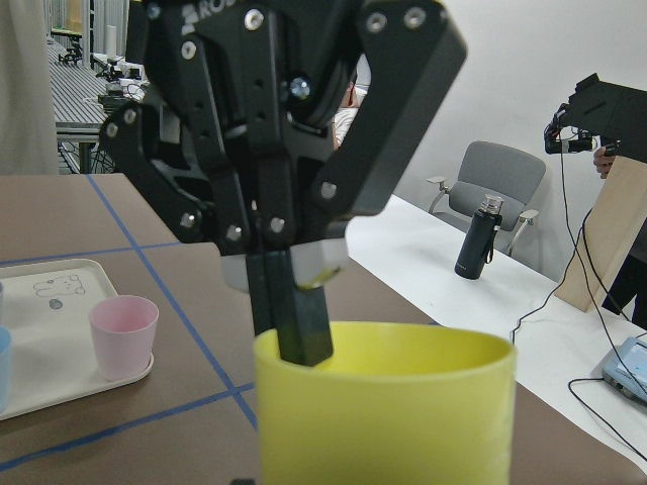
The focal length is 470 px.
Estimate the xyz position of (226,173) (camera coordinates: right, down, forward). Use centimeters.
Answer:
(-3.4, -2.4, 16.2)

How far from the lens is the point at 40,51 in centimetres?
141.0

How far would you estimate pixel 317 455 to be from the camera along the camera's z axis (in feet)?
0.409

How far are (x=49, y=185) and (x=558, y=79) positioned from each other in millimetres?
2412

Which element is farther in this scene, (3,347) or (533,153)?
(533,153)

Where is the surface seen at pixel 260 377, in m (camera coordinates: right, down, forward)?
(-0.019, 0.040, 0.137)

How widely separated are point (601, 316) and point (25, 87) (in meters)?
1.778

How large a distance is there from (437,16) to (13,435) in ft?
1.823

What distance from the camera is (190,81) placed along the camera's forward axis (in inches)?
6.36

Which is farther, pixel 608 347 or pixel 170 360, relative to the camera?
pixel 608 347

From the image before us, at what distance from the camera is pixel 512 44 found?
2.605m

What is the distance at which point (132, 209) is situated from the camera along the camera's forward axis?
1.006 m

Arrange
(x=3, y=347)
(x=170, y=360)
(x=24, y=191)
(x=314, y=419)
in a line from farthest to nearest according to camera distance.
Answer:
(x=24, y=191) → (x=170, y=360) → (x=3, y=347) → (x=314, y=419)

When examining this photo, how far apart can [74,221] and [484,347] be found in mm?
935

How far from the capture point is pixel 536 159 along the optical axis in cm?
251.9

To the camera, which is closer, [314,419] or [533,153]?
[314,419]

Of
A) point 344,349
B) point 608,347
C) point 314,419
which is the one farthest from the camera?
point 608,347

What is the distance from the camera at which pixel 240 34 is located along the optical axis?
5.91 inches

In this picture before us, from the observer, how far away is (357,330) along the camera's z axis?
0.596 feet

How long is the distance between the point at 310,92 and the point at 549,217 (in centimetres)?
268.7

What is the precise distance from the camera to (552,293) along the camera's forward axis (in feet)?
4.149

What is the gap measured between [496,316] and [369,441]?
1.075 meters

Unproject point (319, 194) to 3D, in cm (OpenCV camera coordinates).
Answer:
(-0.1, -1.4, 14.3)
